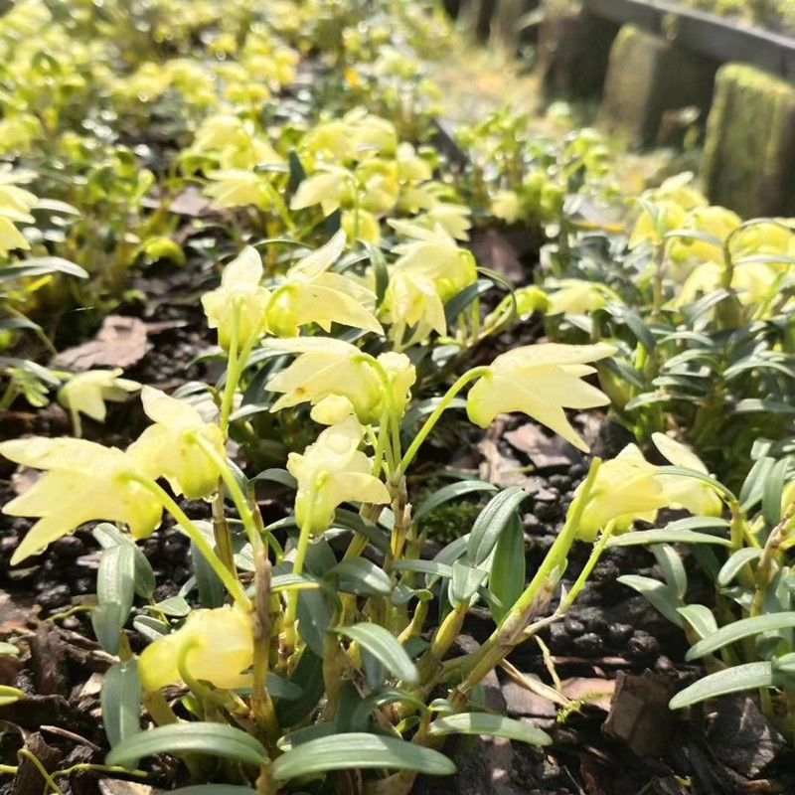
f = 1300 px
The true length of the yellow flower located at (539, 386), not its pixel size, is four centimetres.
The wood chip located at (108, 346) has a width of two centimetres.
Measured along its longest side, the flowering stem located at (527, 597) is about seven centimetres.
